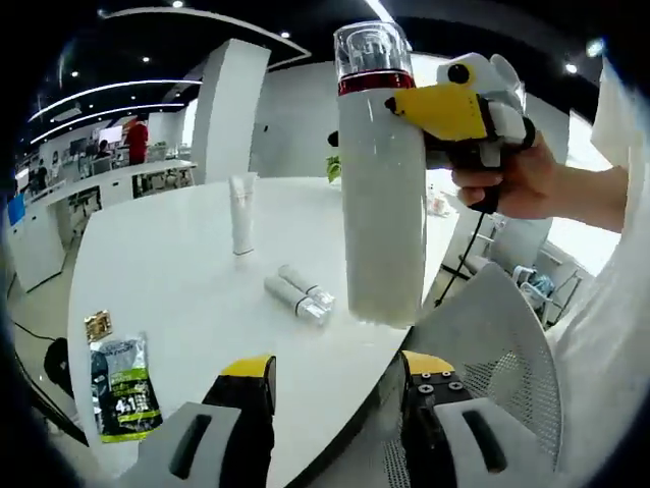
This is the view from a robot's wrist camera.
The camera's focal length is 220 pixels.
Tell me if the tall white bottle near [381, 204] is nearer to the camera than 0.05 meters. True or false?
Answer:
false
What is the depth value of the white tube near [241, 212] (m)?
Answer:
0.36 meters
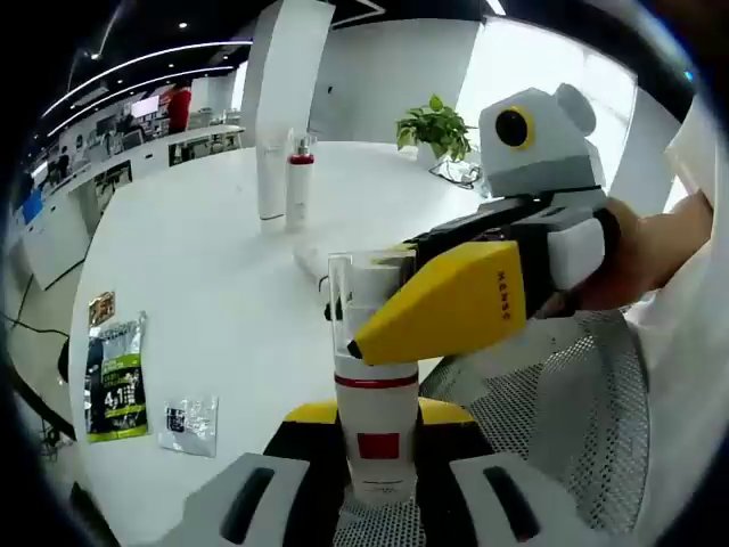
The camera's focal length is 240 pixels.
Tell me if the white table near [194, 263] is nearer to the camera than 0.2 meters. True or false?
Answer:
false
What is the depth value of the potted plant near [437, 124] (m)?
Answer:
0.90 meters
